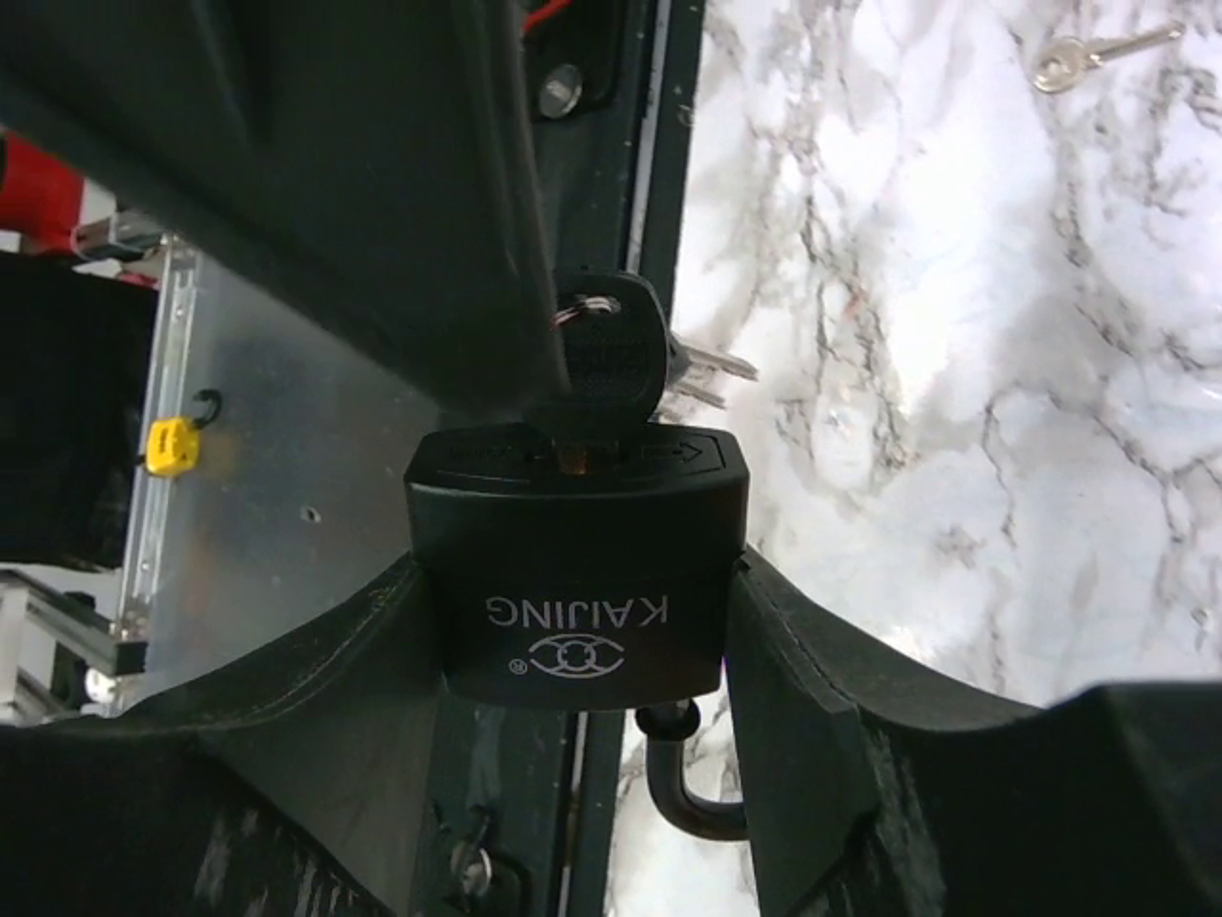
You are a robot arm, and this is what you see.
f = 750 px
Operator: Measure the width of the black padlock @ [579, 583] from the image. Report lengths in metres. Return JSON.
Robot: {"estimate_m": 0.054}
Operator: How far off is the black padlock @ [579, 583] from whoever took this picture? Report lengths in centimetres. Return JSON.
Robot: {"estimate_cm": 12.2}
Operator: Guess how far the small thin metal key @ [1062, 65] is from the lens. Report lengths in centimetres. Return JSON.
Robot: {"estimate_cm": 27.1}
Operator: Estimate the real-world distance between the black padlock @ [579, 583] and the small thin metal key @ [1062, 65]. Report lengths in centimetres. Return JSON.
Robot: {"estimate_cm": 27.9}
